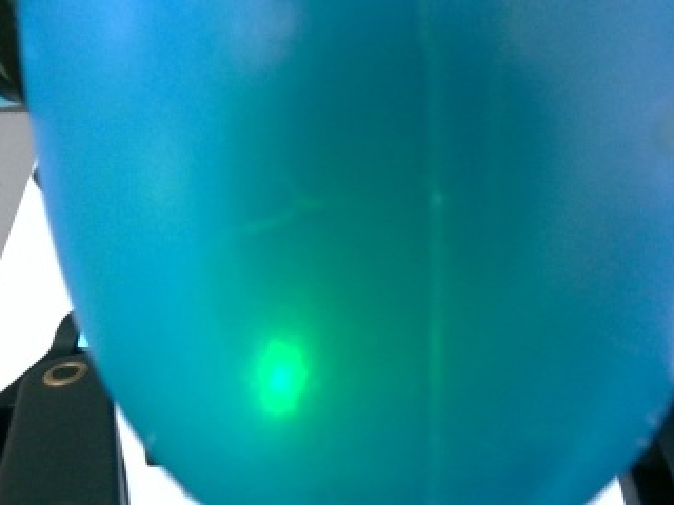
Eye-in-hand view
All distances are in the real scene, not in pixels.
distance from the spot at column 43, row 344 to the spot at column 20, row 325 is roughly 1.8 centimeters
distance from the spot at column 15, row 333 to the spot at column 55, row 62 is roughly 21.7 centimeters
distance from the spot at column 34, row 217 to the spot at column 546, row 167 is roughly 27.2 centimeters
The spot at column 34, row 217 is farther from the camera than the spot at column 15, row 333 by 3.2 centimeters.
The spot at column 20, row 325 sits 21.2 centimeters from the camera.
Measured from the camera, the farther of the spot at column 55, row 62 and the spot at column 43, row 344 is the spot at column 43, row 344.
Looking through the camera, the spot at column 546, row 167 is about 4.5 centimeters away.
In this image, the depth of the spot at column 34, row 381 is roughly 6.1 centimeters.
